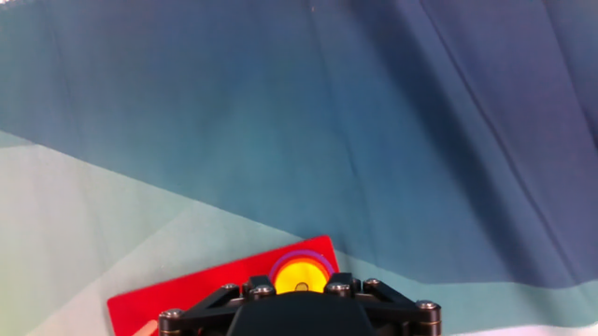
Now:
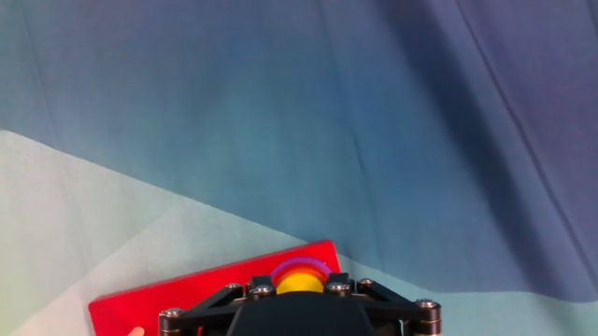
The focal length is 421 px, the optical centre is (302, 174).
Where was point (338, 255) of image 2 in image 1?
[335, 250]
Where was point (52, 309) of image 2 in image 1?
[72, 306]
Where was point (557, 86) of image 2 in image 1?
[525, 94]
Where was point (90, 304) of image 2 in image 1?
[108, 301]
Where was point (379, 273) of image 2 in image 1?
[373, 267]
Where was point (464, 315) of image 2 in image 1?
[452, 305]
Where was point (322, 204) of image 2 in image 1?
[319, 204]
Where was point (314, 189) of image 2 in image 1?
[311, 191]
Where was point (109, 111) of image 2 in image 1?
[127, 125]
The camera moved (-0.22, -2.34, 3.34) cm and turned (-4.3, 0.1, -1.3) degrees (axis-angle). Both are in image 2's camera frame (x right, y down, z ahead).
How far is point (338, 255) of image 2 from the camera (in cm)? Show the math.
In image 1: (335, 250)
Lens distortion: small
With the camera's turn undone = (335, 250) rotated by (4.3, -0.1, 1.3) degrees = (333, 218)
Parallax in y = 218 − 255 = -37 px
Pixels from centre = 218 − 174 = 44 px
Depth = (focal length × move down − pixels from centre × move ahead) ÷ parallax = (421 × (-2.34) − 44 × 3.34) ÷ (-37) = (-985.14 − 146.96) ÷ (-37) = -1132.1 ÷ (-37) = 30.6 cm
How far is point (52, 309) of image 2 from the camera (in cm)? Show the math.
In image 1: (72, 306)
Lens distortion: small
With the camera's turn undone = (72, 306) rotated by (4.3, -0.1, 1.3) degrees = (73, 267)
Parallax in y = 267 − 309 = -42 px
Pixels from centre = 267 − 174 = 93 px
Depth = (focal length × move down − pixels from centre × move ahead) ÷ parallax = (421 × (-2.34) − 93 × 3.34) ÷ (-42) = (-985.14 − 310.62) ÷ (-42) = -1295.76 ÷ (-42) = 30.9 cm
